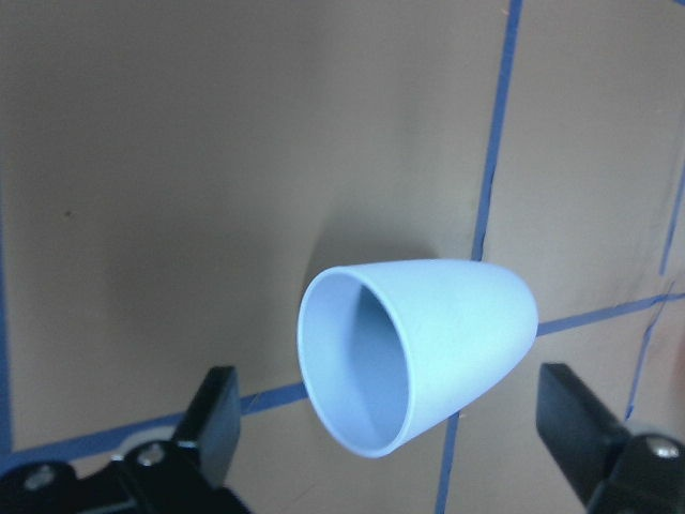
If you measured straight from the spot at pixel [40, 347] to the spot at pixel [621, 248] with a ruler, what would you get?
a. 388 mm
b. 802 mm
a
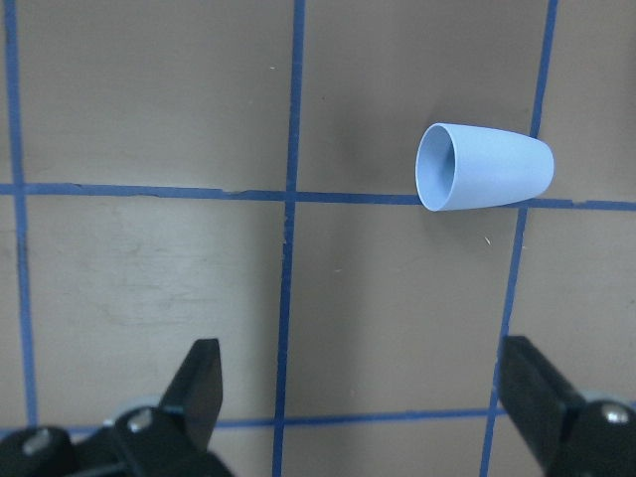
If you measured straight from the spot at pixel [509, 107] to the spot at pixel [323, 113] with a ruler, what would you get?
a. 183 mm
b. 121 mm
a
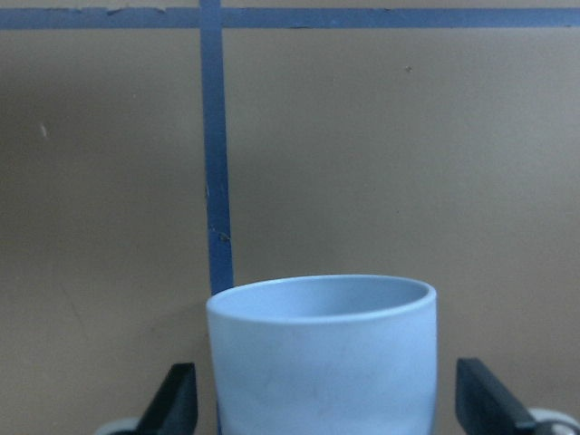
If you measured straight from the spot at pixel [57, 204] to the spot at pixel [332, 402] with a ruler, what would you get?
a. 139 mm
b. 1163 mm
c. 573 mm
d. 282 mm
a
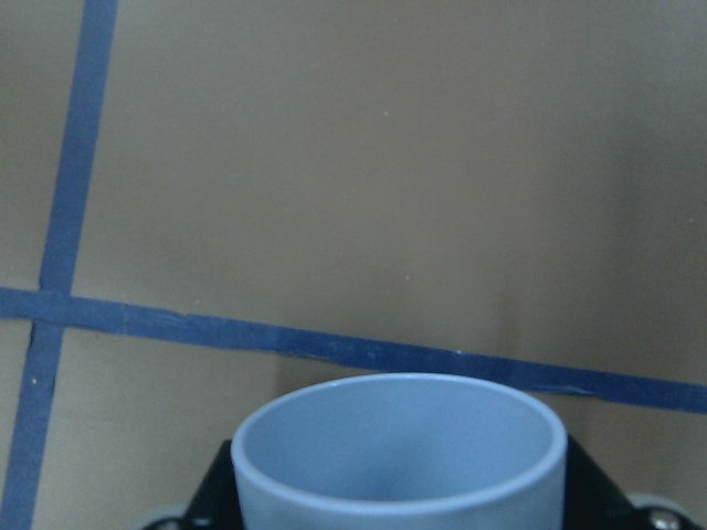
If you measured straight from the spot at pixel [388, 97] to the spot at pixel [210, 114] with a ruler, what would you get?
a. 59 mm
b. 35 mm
a
